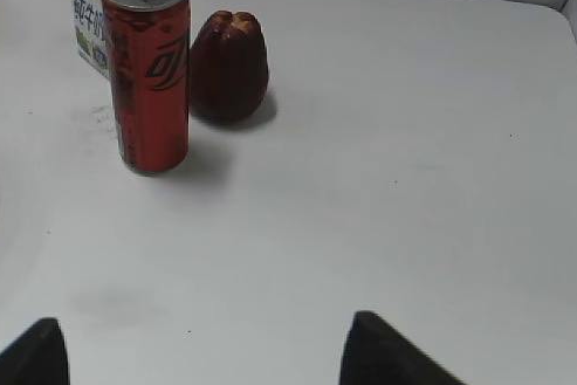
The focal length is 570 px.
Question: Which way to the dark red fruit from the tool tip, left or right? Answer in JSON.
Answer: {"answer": "right"}

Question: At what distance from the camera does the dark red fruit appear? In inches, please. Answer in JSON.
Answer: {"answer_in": 17.4}

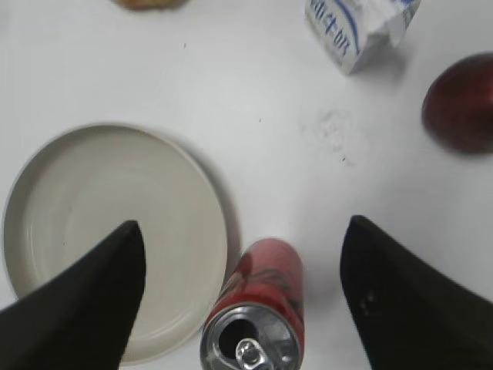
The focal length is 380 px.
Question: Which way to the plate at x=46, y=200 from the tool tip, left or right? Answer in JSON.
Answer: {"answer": "left"}

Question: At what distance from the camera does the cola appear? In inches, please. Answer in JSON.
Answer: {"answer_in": 7.5}

